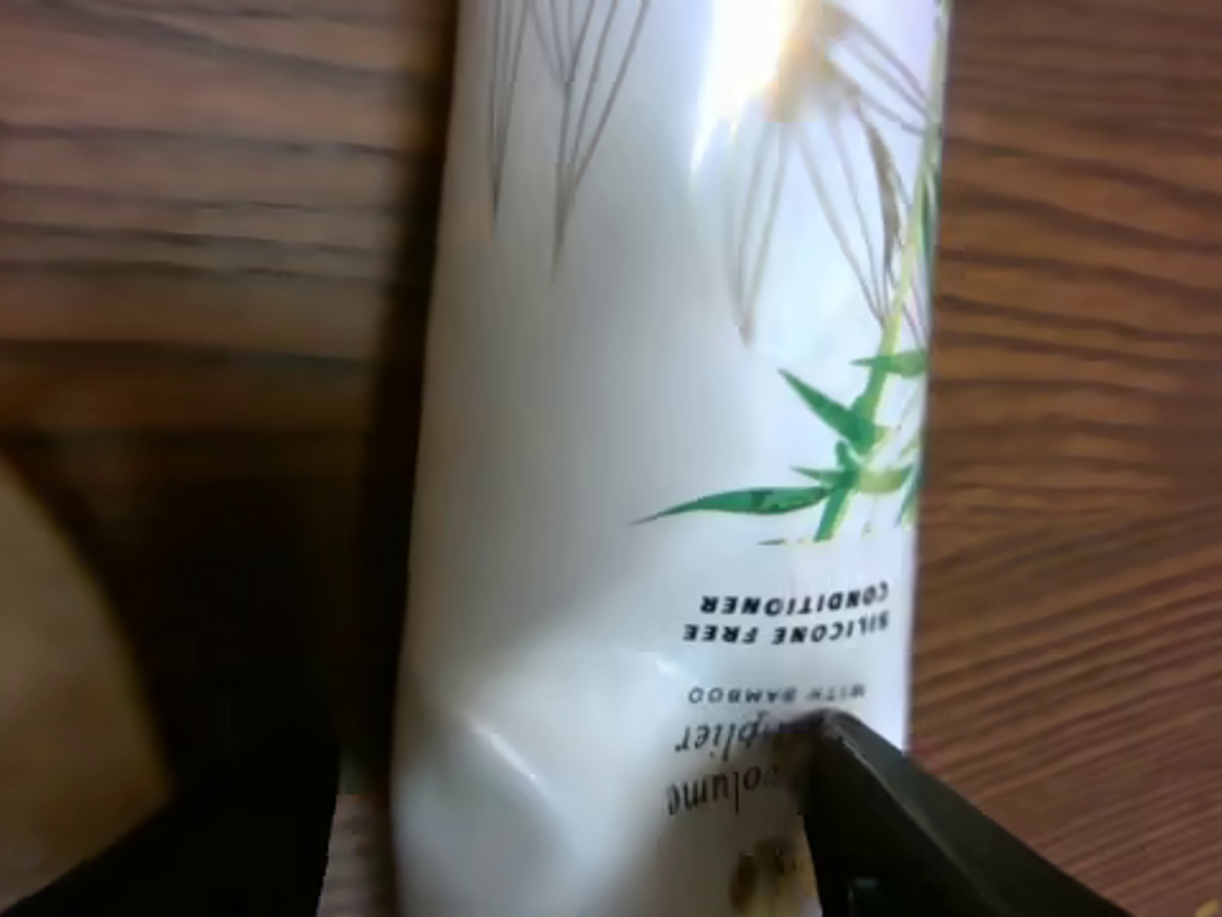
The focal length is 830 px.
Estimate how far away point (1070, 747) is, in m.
0.159
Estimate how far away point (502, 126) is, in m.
0.080
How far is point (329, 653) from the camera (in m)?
0.106
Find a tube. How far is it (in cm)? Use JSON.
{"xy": [650, 383], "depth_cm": 7.5}
